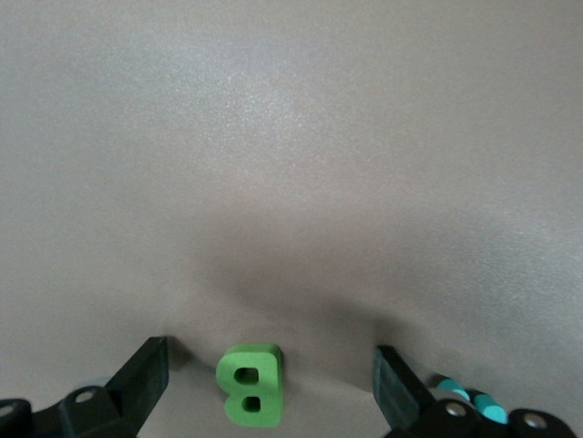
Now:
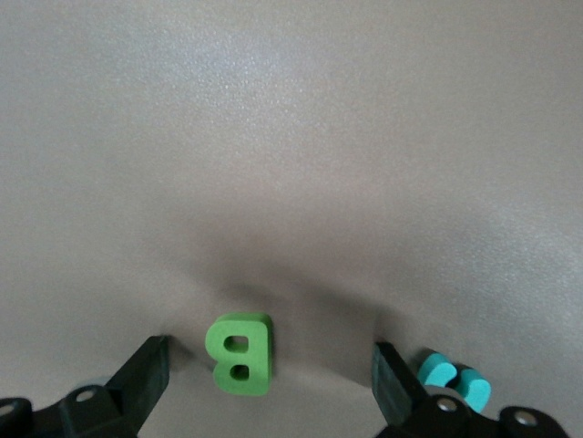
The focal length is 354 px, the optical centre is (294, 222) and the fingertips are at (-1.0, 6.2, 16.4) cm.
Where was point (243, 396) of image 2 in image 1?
[256, 428]
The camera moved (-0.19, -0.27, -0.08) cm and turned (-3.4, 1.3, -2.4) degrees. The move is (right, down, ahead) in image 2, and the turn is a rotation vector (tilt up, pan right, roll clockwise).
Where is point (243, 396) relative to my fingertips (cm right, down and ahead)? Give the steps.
In image 1: (256, 428)
Lens distortion: small
Without the rotation = (256, 428) rotated by (3.4, -1.3, 2.4) degrees = (241, 399)
Disparity in y = 399 - 396 = 3 px, too small to triangulate
Depth by eye ≈ 14.7 cm
Right of the camera = (x - centre x) × depth / focal length = (243 - 294) × 14.7 / 354 = -2.1 cm
Down from the camera = (y - centre y) × depth / focal length = (396 - 222) × 14.7 / 354 = 7.2 cm
From the fingertips = (right, down, depth) - fingertips = (-2.1, 7.2, 14.7) - (-1.0, 6.2, 16.4) = (-1.1, 1.0, -1.7) cm
Would the fingertips close on that exact spot? yes
